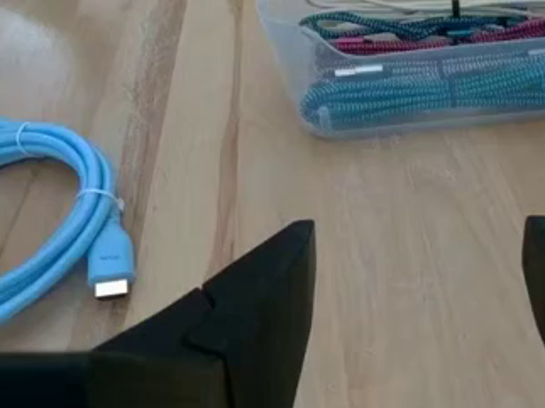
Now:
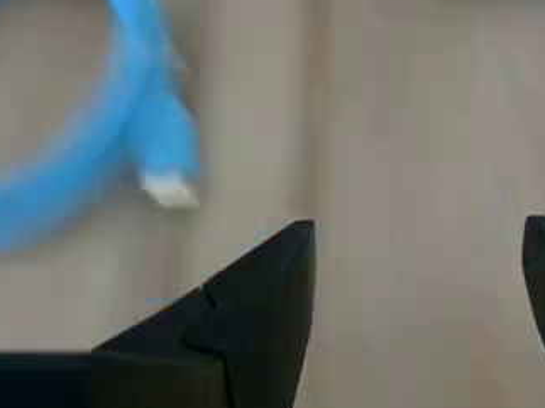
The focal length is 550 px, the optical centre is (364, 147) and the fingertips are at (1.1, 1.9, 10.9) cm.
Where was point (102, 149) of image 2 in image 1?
[59, 265]
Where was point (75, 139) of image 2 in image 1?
[37, 253]
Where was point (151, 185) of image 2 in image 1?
[97, 285]
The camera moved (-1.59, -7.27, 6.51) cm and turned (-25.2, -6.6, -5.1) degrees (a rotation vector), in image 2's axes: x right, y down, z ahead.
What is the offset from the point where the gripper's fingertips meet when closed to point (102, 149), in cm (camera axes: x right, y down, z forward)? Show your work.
In image 1: (59, 265)
Lens distortion: small
Corrected for the turn = (59, 265) rotated by (25.2, 6.6, 5.1) degrees = (136, -5)
Shift in y = -5 - 149 = -154 px
Pixels from centre = -5 - 147 = -152 px
Depth = (focal length * move down - pixels from centre * move ahead) / shift = (550 * (-7.27) - (-152) * 6.51) / (-154) = (-3998.5 - (-989.52)) / (-154) = -3008.98 / (-154) = 19.5 cm
Right of the camera = (x - centre x) * depth / focal length = (102 - 364) * 19.5 / 550 = -9.3 cm
Down from the camera = (y - centre y) * depth / focal length = (149 - 147) * 19.5 / 550 = 0.1 cm
From the fingertips = (right, down, depth) - fingertips = (-9.3, 0.1, 19.5) - (1.1, 1.9, 10.9) = (-10.4, -1.8, 8.6) cm
If I closed now, would that point be between the fingertips? no
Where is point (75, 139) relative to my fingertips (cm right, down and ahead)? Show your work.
In image 1: (37, 253)
Lens distortion: small
Corrected for the turn = (37, 253) rotated by (25.2, 6.6, 5.1) degrees = (115, -18)
Shift in y = -18 - 139 = -157 px
Pixels from centre = -18 - 147 = -165 px
Depth = (focal length * move down - pixels from centre * move ahead) / shift = (550 * (-7.27) - (-165) * 6.51) / (-157) = (-3998.5 - (-1074.15)) / (-157) = -2924.35 / (-157) = 18.6 cm
Right of the camera = (x - centre x) * depth / focal length = (75 - 364) * 18.6 / 550 = -9.8 cm
Down from the camera = (y - centre y) * depth / focal length = (139 - 147) * 18.6 / 550 = -0.3 cm
From the fingertips = (right, down, depth) - fingertips = (-9.8, -0.3, 18.6) - (1.1, 1.9, 10.9) = (-10.9, -2.2, 7.7) cm
If I closed now, would that point be between the fingertips? no
